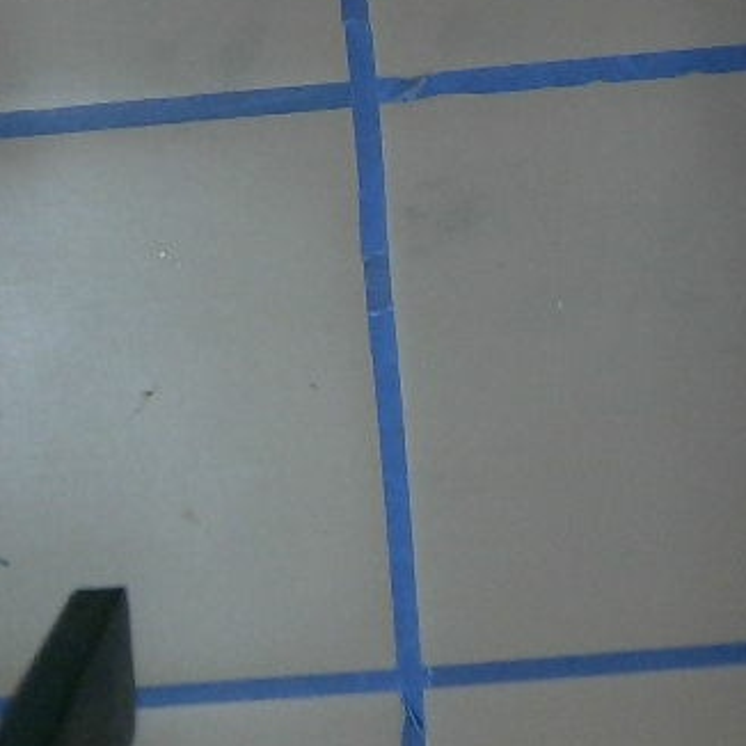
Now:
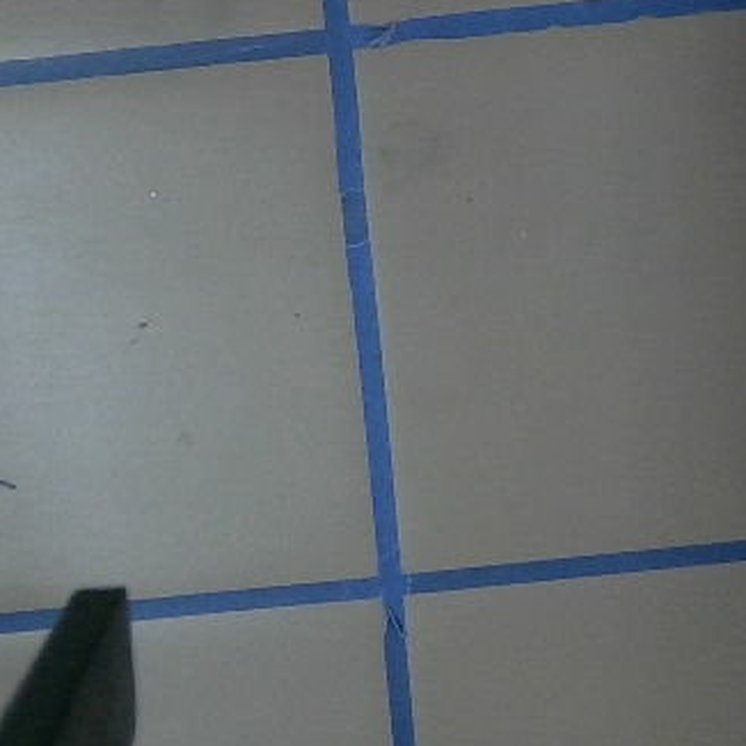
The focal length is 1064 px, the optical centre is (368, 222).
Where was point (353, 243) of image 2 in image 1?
[376, 311]
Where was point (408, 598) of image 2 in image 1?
[428, 693]
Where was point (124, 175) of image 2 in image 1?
[132, 233]
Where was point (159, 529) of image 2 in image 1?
[162, 613]
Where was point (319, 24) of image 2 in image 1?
[343, 76]
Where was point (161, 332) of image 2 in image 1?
[168, 403]
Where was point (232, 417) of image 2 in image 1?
[242, 495]
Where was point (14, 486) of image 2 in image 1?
[9, 563]
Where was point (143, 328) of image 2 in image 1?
[148, 397]
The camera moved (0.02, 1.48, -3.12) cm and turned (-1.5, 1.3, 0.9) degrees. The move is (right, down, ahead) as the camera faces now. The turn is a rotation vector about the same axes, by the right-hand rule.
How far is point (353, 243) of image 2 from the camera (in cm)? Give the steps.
In image 1: (376, 311)
Lens distortion: small
With the camera's turn undone = (376, 311) rotated by (1.5, -1.3, -0.9) degrees = (353, 283)
Parallax in y = 283 − 243 = 40 px
Pixels from centre = 283 − 222 = 61 px
Depth = (focal length × move down − pixels from centre × move ahead) ÷ parallax = (1064 × 1.48 − 61 × (-3.12)) ÷ 40 = (1574.72 − (-190.32)) ÷ 40 = 1765.04 ÷ 40 = 44.1 cm
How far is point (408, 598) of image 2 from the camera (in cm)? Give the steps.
In image 1: (428, 693)
Lens distortion: small
With the camera's turn undone = (428, 693) rotated by (1.5, -1.3, -0.9) degrees = (410, 659)
Parallax in y = 659 − 598 = 61 px
Pixels from centre = 659 − 222 = 437 px
Depth = (focal length × move down − pixels from centre × move ahead) ÷ parallax = (1064 × 1.48 − 437 × (-3.12)) ÷ 61 = (1574.72 − (-1363.44)) ÷ 61 = 2938.16 ÷ 61 = 48.2 cm
